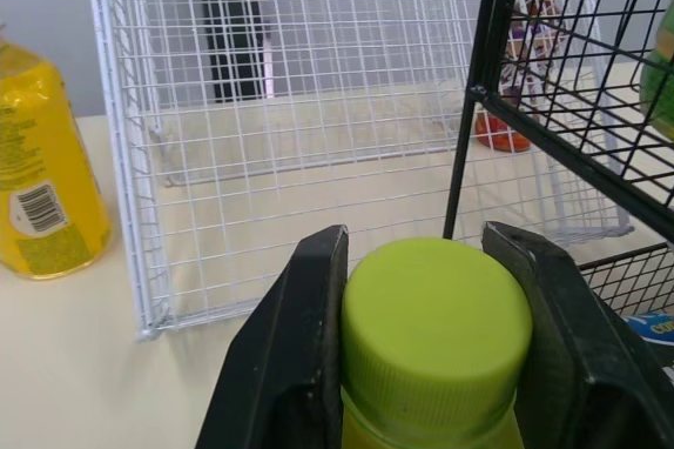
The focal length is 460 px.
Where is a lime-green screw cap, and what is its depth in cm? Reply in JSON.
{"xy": [433, 335], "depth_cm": 6.7}
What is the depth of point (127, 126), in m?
0.206
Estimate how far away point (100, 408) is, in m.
0.216
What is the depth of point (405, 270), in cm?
7.9
